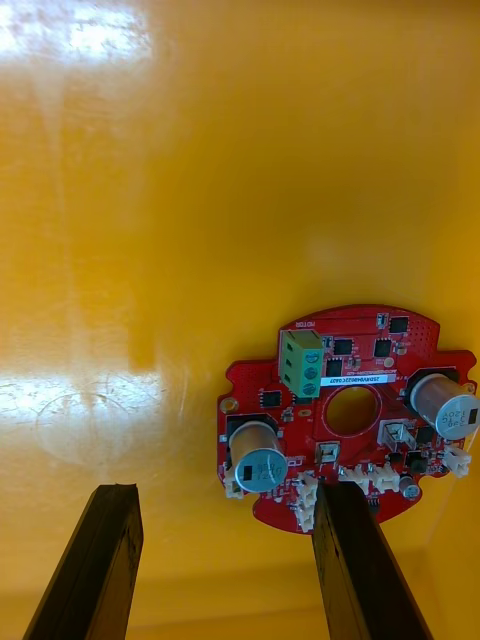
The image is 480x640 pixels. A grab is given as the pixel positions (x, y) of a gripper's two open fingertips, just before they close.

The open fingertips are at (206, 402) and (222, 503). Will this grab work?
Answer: No

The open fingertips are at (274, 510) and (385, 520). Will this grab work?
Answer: No

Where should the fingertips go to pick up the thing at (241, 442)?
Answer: [[182, 428], [321, 454]]

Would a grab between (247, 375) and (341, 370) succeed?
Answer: Yes

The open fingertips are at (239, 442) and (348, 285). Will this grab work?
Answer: No

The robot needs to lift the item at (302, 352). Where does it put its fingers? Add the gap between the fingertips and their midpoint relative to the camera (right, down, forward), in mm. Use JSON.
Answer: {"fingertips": [[245, 358], [351, 356]], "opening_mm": 33, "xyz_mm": [21, 14, 121]}

